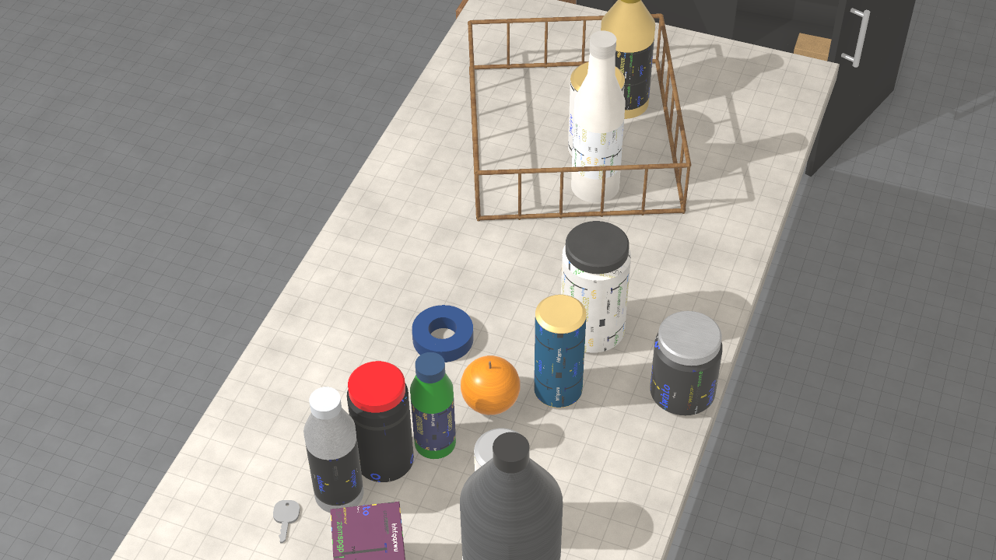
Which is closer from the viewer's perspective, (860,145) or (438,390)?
(438,390)

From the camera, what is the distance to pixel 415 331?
168.8 cm

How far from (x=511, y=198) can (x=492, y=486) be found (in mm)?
674

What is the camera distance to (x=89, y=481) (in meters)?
2.511

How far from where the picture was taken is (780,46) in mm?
3234

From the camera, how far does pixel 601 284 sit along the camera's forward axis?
62.88 inches

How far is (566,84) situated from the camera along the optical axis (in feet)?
6.561

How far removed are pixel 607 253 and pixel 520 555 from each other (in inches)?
16.92

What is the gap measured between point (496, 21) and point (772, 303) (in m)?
1.022

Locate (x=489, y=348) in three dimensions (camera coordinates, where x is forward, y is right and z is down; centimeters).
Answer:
(169.5, -1.0, 7.7)

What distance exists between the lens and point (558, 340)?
1548mm

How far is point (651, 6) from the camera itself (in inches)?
125.00

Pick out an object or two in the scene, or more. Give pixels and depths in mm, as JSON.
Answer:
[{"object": "bottle", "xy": [332, 452], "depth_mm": 1469}]

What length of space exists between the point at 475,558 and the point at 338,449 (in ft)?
0.780

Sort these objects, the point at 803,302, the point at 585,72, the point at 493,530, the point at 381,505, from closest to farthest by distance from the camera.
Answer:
the point at 493,530
the point at 381,505
the point at 585,72
the point at 803,302

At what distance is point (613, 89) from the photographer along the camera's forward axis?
1737mm

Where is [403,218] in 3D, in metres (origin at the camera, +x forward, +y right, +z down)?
(1.834, -0.115, -0.075)

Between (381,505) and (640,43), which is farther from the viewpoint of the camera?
(640,43)
